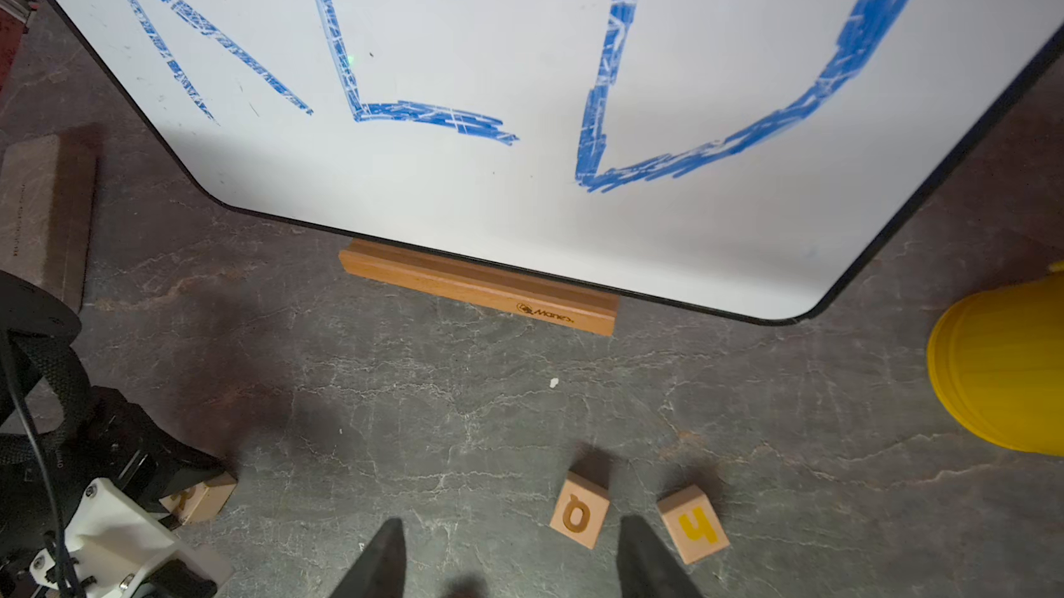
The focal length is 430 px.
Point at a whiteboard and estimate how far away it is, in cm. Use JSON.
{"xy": [665, 114], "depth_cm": 17.3}
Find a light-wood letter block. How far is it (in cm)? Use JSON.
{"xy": [687, 509], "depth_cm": 25.9}
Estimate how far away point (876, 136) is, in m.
0.156
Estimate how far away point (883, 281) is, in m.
0.287
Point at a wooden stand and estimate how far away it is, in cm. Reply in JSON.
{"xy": [568, 305], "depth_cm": 26.2}
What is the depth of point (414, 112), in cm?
20.9
